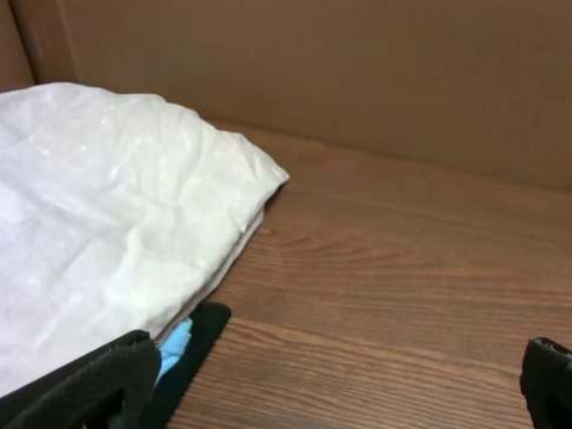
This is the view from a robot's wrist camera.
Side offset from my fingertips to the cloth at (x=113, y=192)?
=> left: 19.0 cm
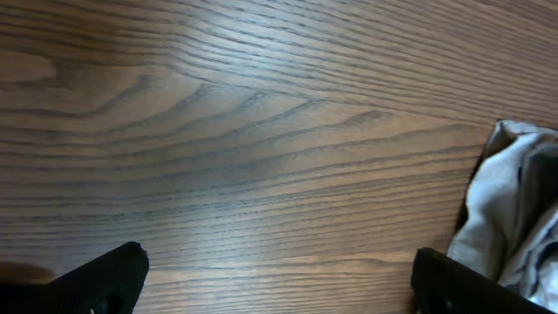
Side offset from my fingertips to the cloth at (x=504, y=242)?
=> right: 22.6 cm
